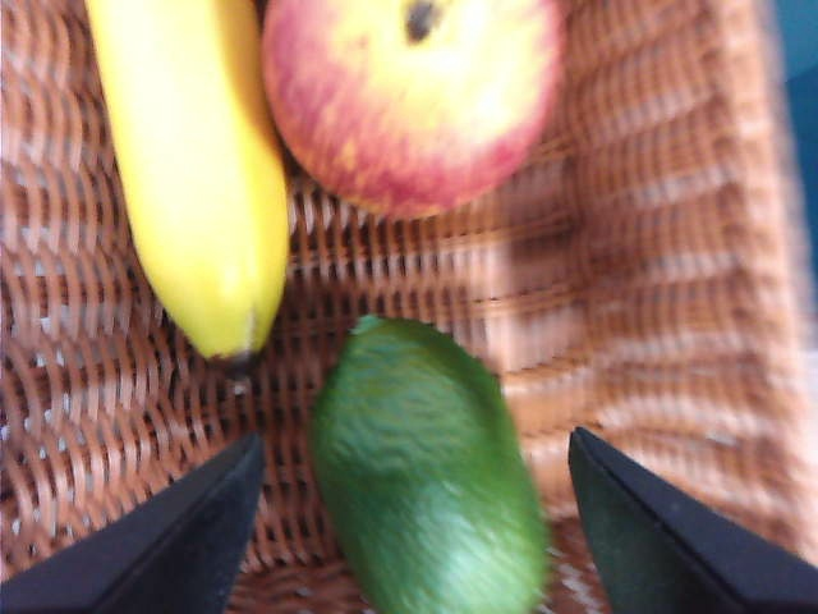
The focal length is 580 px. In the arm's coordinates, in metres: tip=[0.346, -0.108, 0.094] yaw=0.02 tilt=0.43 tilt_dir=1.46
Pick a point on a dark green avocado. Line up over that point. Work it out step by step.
Dark green avocado: pixel (427, 479)
Going straight down, the gripper lands at: (421, 441)
Offset right in the image ≈ 0.002 m
Offset up in the image ≈ -0.009 m
Image right, in the arm's axes = (cos(yaw), sin(yaw)) = (cos(0.02), sin(0.02)) = (1.000, 0.020)
Image up, in the arm's axes = (-sin(yaw), cos(yaw)) = (-0.020, 1.000)
Move = offset right × image right + offset up × image up = 0.002 × (1.000, 0.020) + (-0.009) × (-0.020, 1.000) = (0.002, -0.009) m
Target = tip + move = (0.346, -0.108) + (0.002, -0.009) = (0.348, -0.117) m
Distance to move = √(0.002² + (-0.009)²) = 0.009 m
Lined up before moving (within 0.02 m)? 0.009 < 0.02, so yes
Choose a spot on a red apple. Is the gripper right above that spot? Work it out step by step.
Red apple: pixel (409, 96)
Going straight down, the gripper lands at: (421, 441)
Offset right in the image ≈ -0.003 m
Offset up in the image ≈ 0.072 m
Image right, in the arm's axes = (cos(yaw), sin(yaw)) = (cos(0.02), sin(0.02)) = (1.000, 0.020)
Image up, in the arm's axes = (-sin(yaw), cos(yaw)) = (-0.020, 1.000)
Move = offset right × image right + offset up × image up = -0.003 × (1.000, 0.020) + 0.072 × (-0.020, 1.000) = (-0.004, 0.072) m
Target = tip + move = (0.346, -0.108) + (-0.004, 0.072) = (0.342, -0.036) m
Distance to move = √((-0.004)² + 0.072²) = 0.072 m
Lined up (within 0.02 m)? 0.072 ≥ 0.02, so no
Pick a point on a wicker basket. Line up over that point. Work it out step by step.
Wicker basket: pixel (639, 294)
Going straight down, the gripper lands at: (421, 441)
Offset right in the image ≈ 0.065 m
Offset up in the image ≈ 0.036 m
Image right, in the arm's axes = (cos(yaw), sin(yaw)) = (cos(0.02), sin(0.02)) = (1.000, 0.020)
Image up, in the arm's axes = (-sin(yaw), cos(yaw)) = (-0.020, 1.000)
Move = offset right × image right + offset up × image up = 0.065 × (1.000, 0.020) + 0.036 × (-0.020, 1.000) = (0.064, 0.037) m
Target = tip + move = (0.346, -0.108) + (0.064, 0.037) = (0.410, -0.071) m
Distance to move = √(0.064² + 0.037²) = 0.074 m
Lined up before moving (within 0.02 m)? 0.074 ≥ 0.02, so no
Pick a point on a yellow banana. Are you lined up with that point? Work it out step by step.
Yellow banana: pixel (191, 166)
Going straight down, the gripper lands at: (421, 441)
Offset right in the image ≈ -0.054 m
Offset up in the image ≈ 0.064 m
Image right, in the arm's axes = (cos(yaw), sin(yaw)) = (cos(0.02), sin(0.02)) = (1.000, 0.020)
Image up, in the arm's axes = (-sin(yaw), cos(yaw)) = (-0.020, 1.000)
Move = offset right × image right + offset up × image up = -0.054 × (1.000, 0.020) + 0.064 × (-0.020, 1.000) = (-0.055, 0.063) m
Target = tip + move = (0.346, -0.108) + (-0.055, 0.063) = (0.291, -0.045) m
Distance to move = √((-0.055)² + 0.063²) = 0.084 m
Lined up (within 0.02 m)? 0.084 ≥ 0.02, so no
